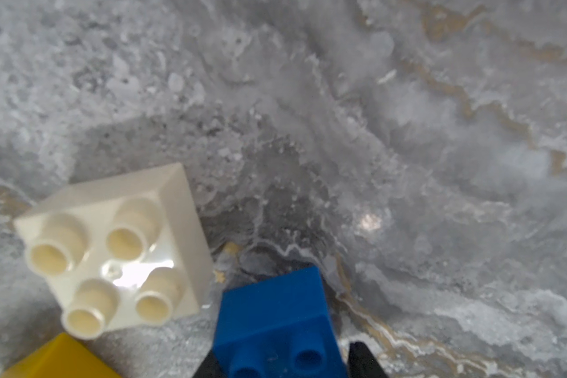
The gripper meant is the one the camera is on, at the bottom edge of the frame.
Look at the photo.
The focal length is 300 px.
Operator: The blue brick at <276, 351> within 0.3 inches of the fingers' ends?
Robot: No
